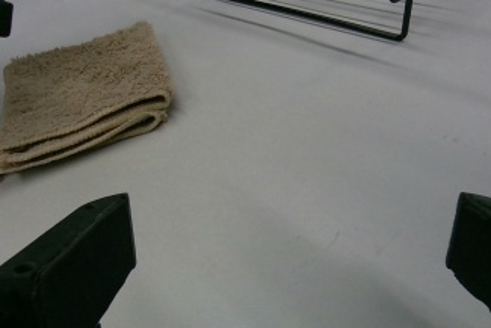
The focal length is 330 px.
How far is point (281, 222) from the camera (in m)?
0.161
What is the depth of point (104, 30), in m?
0.339
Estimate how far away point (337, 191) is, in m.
0.165
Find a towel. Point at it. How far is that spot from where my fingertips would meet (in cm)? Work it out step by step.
Where the fingertips would meet: pixel (285, 206), depth ≈ 11.2 cm
Towel: pixel (89, 89), depth ≈ 24.4 cm
Ahead = object depth − fingertip depth = 24.4 − 11.2 = 13.2 cm
Right of the fingertips ≈ -13.5 cm
Down from the fingertips ≈ -7.7 cm
Straight-line distance = √(ahead² + right² + down²) = √(13.2² + (-13.5)² + (-7.7)²) = 20.4 cm
